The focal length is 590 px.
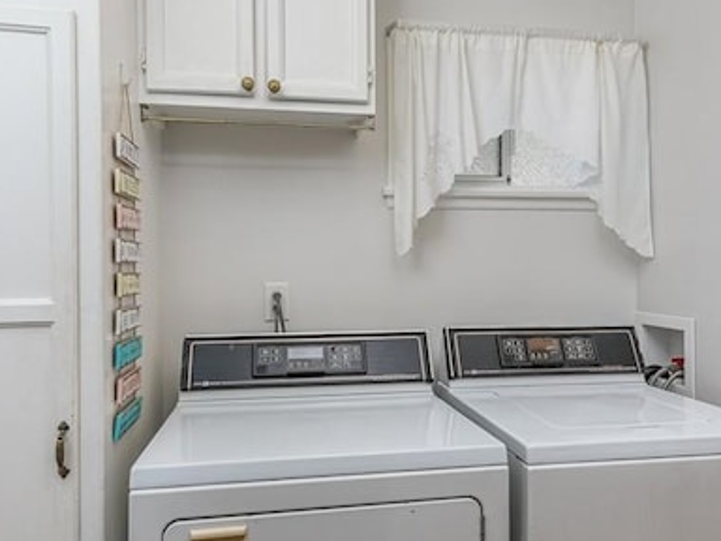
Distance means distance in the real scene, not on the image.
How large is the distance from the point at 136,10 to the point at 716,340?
1.95m

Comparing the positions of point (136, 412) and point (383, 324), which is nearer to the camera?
point (136, 412)

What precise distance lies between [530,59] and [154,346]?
1600 mm

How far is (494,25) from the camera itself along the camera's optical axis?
2.14 meters

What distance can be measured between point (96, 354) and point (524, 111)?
1.59m

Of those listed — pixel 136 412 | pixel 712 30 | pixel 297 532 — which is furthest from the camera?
pixel 712 30

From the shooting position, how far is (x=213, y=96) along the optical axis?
168cm

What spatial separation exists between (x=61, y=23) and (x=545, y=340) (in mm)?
1620

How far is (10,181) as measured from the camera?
4.06 feet

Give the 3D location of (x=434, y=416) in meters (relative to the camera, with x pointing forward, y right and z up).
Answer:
(1.55, 0.20, -0.39)

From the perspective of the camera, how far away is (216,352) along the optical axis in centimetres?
182

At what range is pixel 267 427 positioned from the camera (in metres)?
1.45

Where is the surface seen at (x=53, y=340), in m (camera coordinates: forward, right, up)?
(1.24, -0.63, -0.15)

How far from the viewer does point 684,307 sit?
1.95m

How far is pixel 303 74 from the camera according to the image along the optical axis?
1718mm

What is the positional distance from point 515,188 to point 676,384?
87cm

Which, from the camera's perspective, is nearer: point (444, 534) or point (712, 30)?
point (444, 534)

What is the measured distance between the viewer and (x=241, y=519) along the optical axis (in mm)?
1141

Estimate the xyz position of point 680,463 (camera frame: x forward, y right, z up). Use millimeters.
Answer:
(1228, 683, -411)

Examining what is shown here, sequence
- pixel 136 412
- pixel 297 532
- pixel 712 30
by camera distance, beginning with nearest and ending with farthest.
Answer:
1. pixel 297 532
2. pixel 136 412
3. pixel 712 30

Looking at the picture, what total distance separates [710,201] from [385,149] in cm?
106

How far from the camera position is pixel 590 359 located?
1.97m
